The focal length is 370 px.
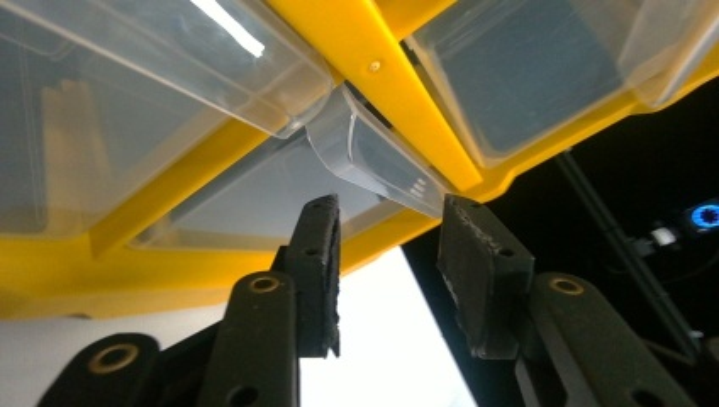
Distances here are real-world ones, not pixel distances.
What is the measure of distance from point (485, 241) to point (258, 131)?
5.5 cm

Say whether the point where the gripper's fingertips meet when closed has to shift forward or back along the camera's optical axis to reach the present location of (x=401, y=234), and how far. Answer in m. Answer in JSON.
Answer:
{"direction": "forward", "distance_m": 0.076}

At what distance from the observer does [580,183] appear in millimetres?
1018

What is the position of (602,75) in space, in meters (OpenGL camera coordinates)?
(0.091, 0.048, -0.137)

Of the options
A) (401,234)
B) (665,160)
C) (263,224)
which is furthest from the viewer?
(665,160)

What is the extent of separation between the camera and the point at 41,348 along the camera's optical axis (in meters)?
0.10

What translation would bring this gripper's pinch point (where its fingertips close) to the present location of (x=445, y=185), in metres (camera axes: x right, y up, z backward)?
(0.027, 0.015, -0.045)

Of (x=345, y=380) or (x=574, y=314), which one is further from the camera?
(x=345, y=380)

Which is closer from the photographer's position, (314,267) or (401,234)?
(314,267)

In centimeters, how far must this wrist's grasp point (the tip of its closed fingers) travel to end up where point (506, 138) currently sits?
7.2

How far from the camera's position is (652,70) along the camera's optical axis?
0.14m

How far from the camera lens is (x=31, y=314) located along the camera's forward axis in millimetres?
91

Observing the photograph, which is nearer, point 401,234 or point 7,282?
point 7,282

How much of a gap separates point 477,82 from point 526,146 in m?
0.07

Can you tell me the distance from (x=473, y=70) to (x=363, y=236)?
115 mm

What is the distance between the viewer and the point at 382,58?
0.232 feet

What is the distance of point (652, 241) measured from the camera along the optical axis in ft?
3.13

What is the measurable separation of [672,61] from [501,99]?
0.06 metres

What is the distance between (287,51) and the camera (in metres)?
0.06

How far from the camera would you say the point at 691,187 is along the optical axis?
38.34 inches

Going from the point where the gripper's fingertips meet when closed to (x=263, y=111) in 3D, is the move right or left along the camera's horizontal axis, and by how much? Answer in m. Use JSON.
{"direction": "left", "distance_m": 0.027}

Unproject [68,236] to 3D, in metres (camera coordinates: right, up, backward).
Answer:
(-0.077, -0.009, -0.097)

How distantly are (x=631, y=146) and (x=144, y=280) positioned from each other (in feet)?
4.17

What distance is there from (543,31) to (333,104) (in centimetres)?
6.7

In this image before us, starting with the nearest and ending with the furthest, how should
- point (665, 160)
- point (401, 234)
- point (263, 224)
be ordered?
point (263, 224), point (401, 234), point (665, 160)

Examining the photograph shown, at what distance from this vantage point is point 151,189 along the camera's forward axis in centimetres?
9.1

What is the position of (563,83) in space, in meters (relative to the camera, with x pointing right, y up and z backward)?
(0.072, 0.042, -0.129)
